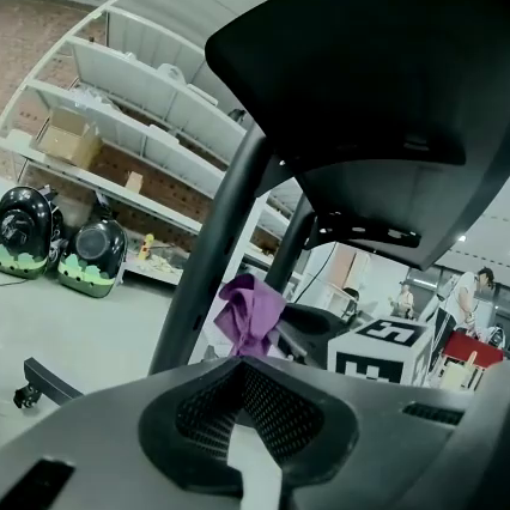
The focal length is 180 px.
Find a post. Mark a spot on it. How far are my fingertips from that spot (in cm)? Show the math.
Where the fingertips would meet: pixel (249, 353), depth ≈ 11.0 cm
Post: pixel (236, 196), depth ≈ 19.6 cm
Ahead = object depth - fingertip depth = 19.6 - 11.0 = 8.6 cm
Right of the fingertips ≈ -0.9 cm
Down from the fingertips ≈ -13.7 cm
Distance = sqrt(ahead^2 + right^2 + down^2) = sqrt(8.6^2 + (-0.9)^2 + (-13.7)^2) = 16.2 cm
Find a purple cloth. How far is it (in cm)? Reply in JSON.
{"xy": [260, 313], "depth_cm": 20.3}
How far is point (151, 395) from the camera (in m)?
0.062
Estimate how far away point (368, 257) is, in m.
3.837
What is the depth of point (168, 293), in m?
1.415
